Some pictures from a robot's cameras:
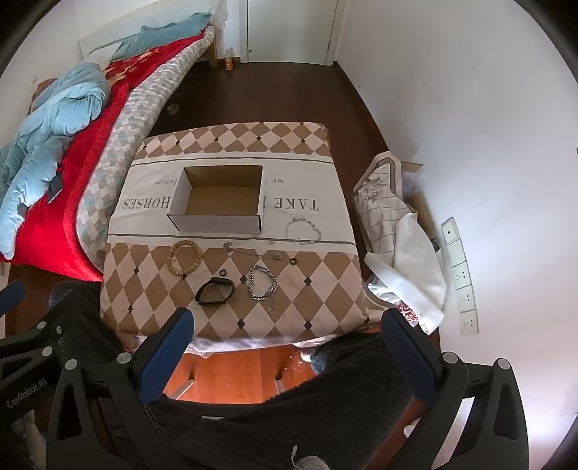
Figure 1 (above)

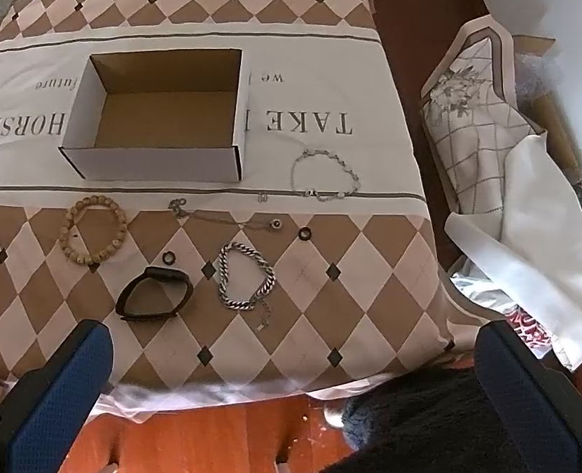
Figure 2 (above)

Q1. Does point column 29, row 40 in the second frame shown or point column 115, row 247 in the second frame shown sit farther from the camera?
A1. point column 29, row 40 in the second frame shown

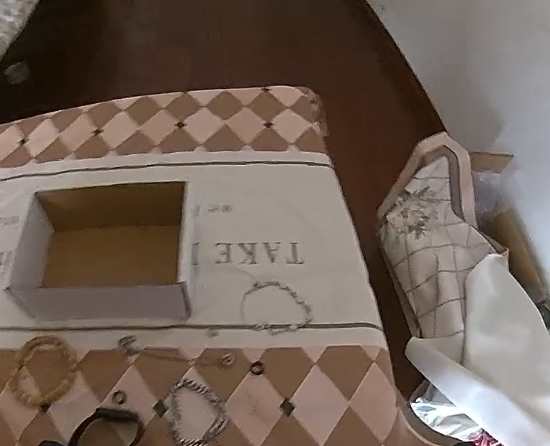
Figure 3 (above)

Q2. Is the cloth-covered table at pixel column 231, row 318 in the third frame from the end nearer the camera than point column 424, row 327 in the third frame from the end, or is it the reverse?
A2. cloth-covered table at pixel column 231, row 318 in the third frame from the end

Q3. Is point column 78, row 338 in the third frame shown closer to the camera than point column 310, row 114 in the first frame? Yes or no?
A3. yes

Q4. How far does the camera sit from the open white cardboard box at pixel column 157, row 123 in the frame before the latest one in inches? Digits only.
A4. 18.1

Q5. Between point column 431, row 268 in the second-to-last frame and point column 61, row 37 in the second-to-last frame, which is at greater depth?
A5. point column 61, row 37 in the second-to-last frame

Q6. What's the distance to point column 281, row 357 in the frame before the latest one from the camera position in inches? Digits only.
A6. 15.5

